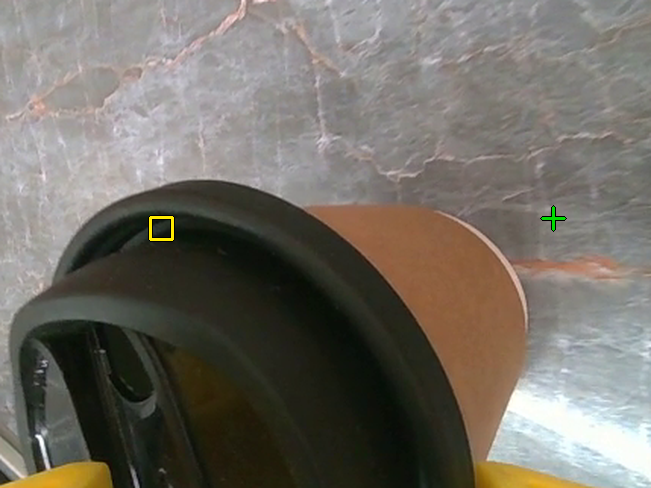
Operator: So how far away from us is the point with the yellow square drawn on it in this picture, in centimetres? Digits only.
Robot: 9.2
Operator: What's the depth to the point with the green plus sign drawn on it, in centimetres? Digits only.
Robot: 15.1
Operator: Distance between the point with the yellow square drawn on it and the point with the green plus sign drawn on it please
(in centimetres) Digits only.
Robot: 10.1
